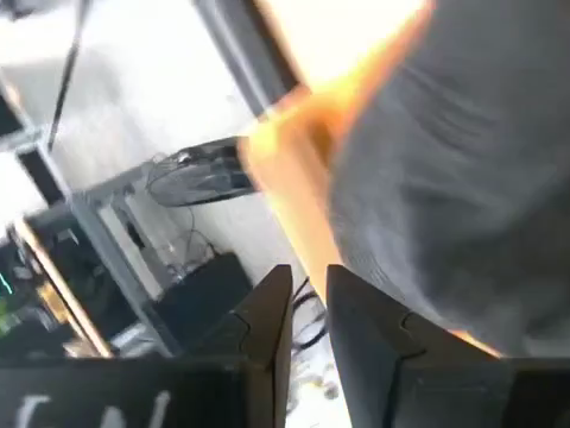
Could you check if the point at 178,132 is closer to the camera than 3 metres? Return a boolean.
Answer: true
What depth would a depth sensor at the camera report for the point at 119,268? Roughly is fine.
Answer: 2.2 metres
Does the camera see the point at 16,138 from a shorter distance than the point at 84,20? Return a boolean.
Answer: false
Which of the point at 32,17 and the point at 13,172 is at the greater distance from the camera?
Answer: the point at 13,172
what is distance between the point at 141,155 and the point at 13,172
Roughly is fine.
Answer: 2.2 metres
What's the z-distance of the point at 141,155 from the camera? Roughly is fine.
Answer: 2.6 metres
Now find how far the point at 16,138 is from the point at 119,268. Roughly is fine.
Answer: 2.8 metres
